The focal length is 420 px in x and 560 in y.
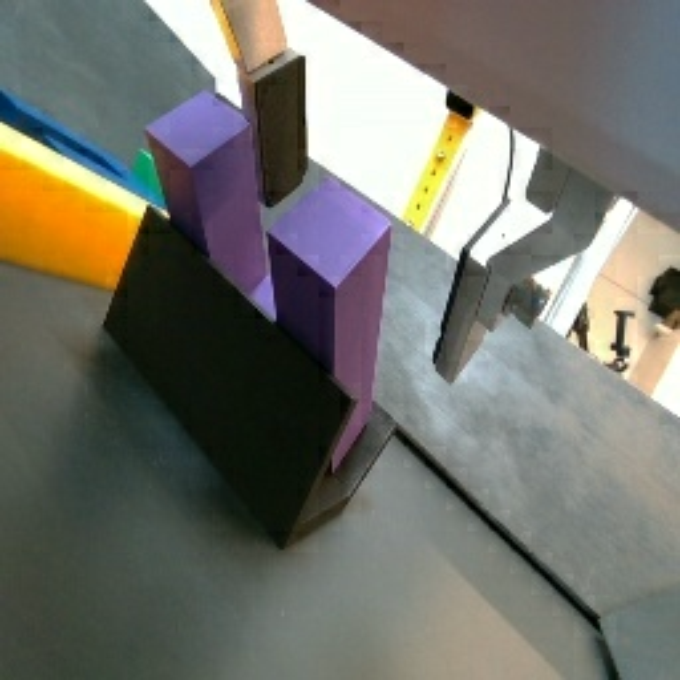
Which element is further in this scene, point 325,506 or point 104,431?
point 325,506

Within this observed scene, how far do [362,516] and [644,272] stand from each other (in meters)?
2.592

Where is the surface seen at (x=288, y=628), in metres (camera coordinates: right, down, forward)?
(-0.013, 0.063, 0.121)

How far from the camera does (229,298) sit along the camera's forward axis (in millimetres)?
165

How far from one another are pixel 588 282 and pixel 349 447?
0.448 m

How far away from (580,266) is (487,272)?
0.502 meters

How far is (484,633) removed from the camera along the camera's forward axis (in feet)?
0.629

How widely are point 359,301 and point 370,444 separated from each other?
8.5cm

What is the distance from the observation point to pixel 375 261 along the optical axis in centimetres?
14.0

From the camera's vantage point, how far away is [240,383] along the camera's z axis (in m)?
0.161

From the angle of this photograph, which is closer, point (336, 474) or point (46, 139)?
point (336, 474)

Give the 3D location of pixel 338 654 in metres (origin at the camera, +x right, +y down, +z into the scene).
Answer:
(0.002, 0.071, 0.125)

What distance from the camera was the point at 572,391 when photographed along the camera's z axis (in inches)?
15.91

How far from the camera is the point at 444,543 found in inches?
9.76

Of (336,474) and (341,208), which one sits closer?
(341,208)

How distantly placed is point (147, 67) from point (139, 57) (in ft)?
0.040

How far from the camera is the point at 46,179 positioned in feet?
0.602

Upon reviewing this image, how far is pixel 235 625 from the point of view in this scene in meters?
0.110

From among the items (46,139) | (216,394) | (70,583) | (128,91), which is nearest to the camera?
(70,583)

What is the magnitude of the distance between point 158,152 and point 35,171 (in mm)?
61

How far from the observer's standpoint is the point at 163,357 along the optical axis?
178mm

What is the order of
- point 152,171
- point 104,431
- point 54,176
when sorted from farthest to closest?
point 152,171
point 54,176
point 104,431

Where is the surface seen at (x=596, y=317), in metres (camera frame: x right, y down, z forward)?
(1.368, -0.100, 2.134)
